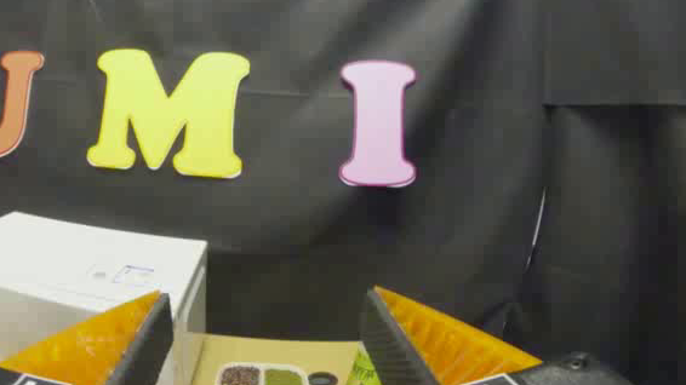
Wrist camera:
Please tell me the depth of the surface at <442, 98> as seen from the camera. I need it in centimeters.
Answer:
The depth is 85.3 centimeters.
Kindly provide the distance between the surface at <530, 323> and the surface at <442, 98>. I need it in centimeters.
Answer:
I'd say 68.0 centimeters.
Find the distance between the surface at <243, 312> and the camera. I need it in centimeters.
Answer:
Estimated at 92.2 centimeters.
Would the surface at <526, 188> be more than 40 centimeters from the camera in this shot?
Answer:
yes
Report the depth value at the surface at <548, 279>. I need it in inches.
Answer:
It's roughly 32.9 inches from the lens.
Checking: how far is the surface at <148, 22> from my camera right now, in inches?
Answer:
It's roughly 28.7 inches from the lens.
